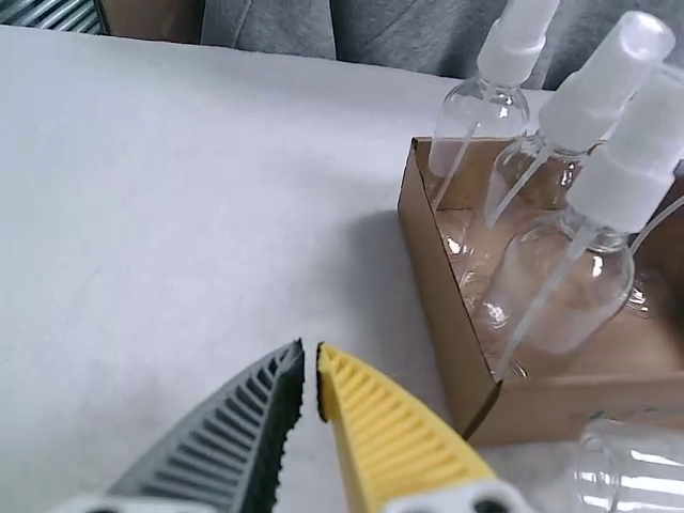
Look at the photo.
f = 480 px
- Compute the norm of the vector from the box at (438,288) to pixel (324,264). A rough figure will do.
- Around 71 millimetres
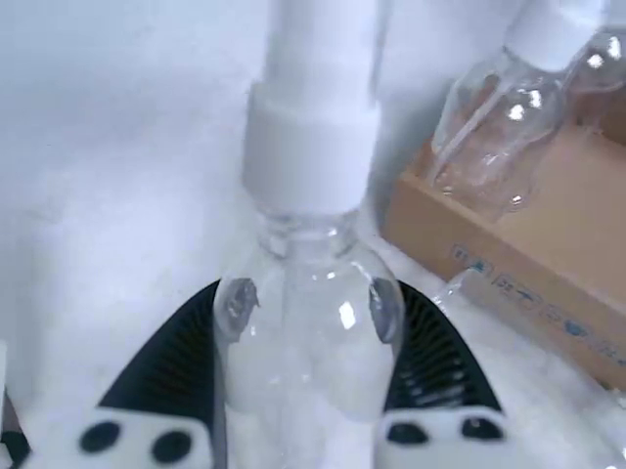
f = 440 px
- Compute the norm of the vector from pixel (214,48) to pixel (424,447). A rough figure will do.
- Around 355 millimetres
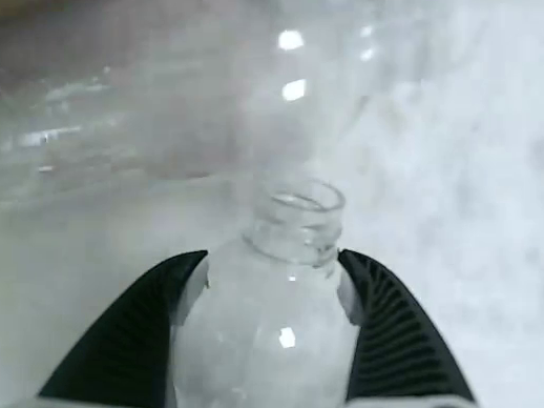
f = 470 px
- Compute the norm of the vector from pixel (258,131) to pixel (523,18). A rough figure will do.
- Around 80 millimetres
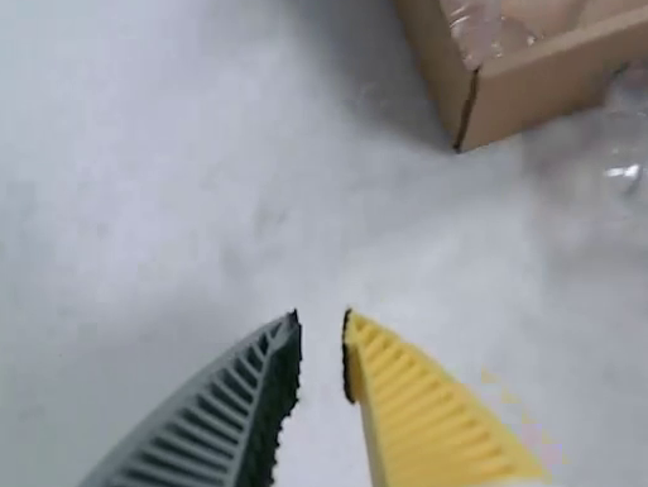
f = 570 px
- Compute the norm of the vector from pixel (116,262) to pixel (119,411). A rough figure will do.
- Around 49 millimetres
